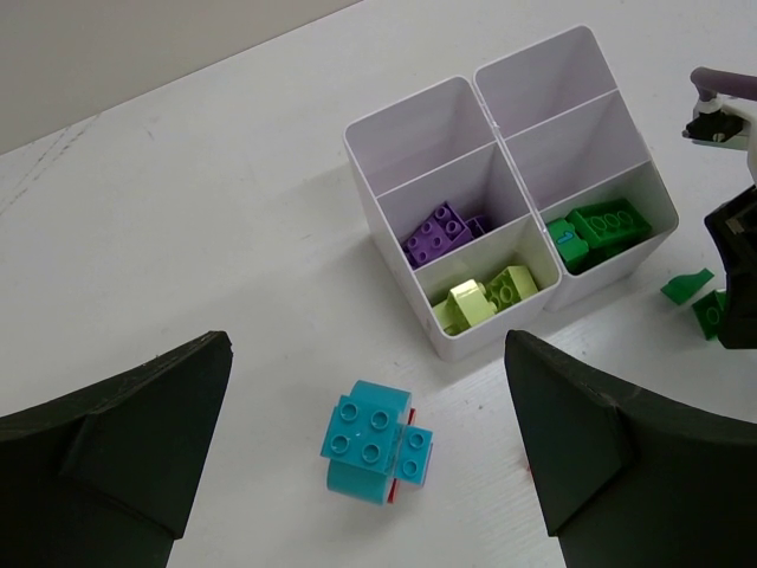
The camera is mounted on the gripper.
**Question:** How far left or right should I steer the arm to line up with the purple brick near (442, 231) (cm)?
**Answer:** For the purple brick near (442, 231): 5.2 cm to the right.

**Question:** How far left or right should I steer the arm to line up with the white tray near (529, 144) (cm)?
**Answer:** For the white tray near (529, 144): 11.2 cm to the right.

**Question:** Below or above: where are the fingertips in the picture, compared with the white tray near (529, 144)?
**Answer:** The fingertips appear below the white tray near (529, 144) in the picture.

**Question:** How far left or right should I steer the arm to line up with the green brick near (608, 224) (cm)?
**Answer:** For the green brick near (608, 224): 17.2 cm to the right.

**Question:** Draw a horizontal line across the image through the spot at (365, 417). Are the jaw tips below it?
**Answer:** No.

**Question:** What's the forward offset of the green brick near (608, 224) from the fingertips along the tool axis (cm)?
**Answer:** 16.7 cm more.

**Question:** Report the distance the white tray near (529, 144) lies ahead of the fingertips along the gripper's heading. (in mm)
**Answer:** 207 mm in the pointing direction.

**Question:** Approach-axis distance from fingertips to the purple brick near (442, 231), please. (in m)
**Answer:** Still 0.169 m.

